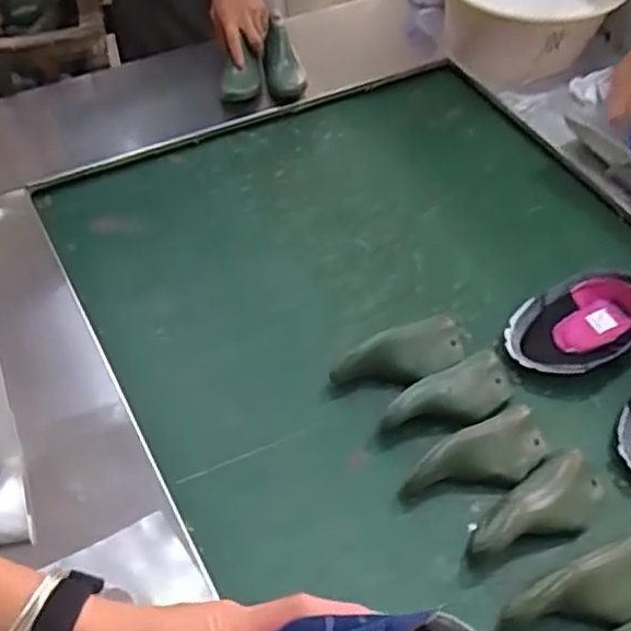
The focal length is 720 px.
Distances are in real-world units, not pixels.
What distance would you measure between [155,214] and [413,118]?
1.539 ft

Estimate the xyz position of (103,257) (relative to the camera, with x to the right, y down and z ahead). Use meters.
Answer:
(-0.309, -0.082, 1.033)

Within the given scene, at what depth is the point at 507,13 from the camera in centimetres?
136.6

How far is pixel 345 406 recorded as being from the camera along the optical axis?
2.922 ft

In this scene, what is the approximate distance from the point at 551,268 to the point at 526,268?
3.4 cm

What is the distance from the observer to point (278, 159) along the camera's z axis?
1.207 metres

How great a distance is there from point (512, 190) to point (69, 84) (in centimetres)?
77.9

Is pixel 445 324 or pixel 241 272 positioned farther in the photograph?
pixel 241 272

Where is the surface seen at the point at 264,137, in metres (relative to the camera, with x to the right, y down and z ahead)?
(-0.091, -0.292, 1.246)

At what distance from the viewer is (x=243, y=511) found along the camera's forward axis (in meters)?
0.792

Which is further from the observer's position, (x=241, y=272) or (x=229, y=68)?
(x=229, y=68)

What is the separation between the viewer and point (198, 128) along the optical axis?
1211mm

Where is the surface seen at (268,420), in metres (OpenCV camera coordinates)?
(-0.059, 0.130, 0.869)

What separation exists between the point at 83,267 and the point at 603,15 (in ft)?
3.056

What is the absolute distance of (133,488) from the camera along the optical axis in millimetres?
765

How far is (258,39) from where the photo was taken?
127.6 cm

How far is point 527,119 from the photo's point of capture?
49.28 inches

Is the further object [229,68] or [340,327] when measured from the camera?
[229,68]

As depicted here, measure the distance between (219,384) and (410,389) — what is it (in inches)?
9.25

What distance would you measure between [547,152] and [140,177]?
2.093 ft

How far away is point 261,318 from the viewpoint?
38.18 inches

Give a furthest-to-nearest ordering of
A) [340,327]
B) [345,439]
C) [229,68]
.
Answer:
[229,68]
[340,327]
[345,439]

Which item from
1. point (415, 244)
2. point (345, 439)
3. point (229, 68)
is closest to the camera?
point (345, 439)
